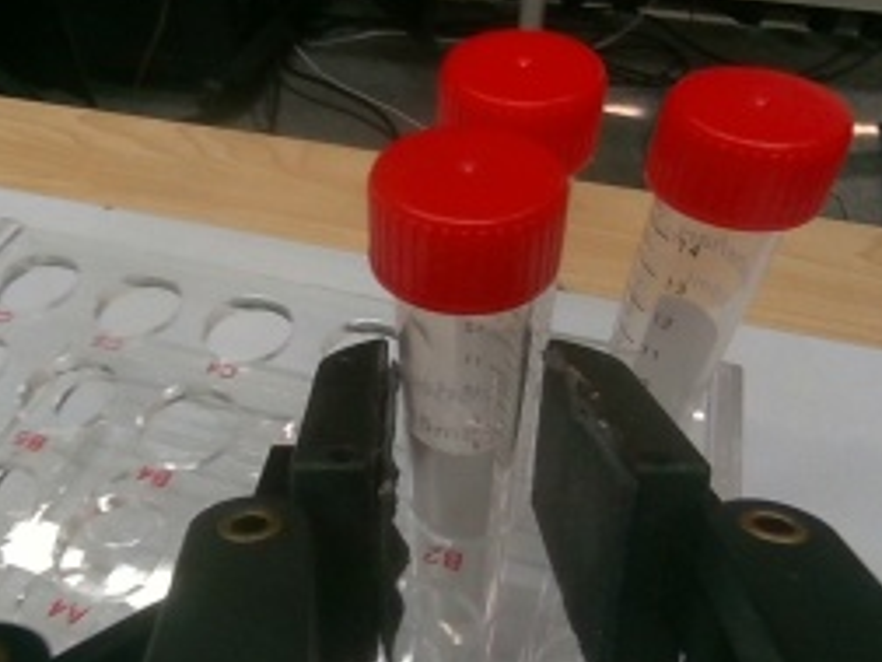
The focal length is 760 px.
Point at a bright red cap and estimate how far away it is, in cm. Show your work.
Pixel: (523, 78)
Edge pixels: (445, 57), (599, 115)
Size in pixels = √((599 − 445)² + (115 − 57)²) = 165 px
Actual size ≈ 2.1 cm
Distance = focal length × actual size / size in pixels = 760 × 2.1 / 165 = 9.7 cm
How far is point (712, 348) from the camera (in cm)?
10.9
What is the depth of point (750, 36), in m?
1.743
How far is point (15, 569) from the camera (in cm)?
11.4
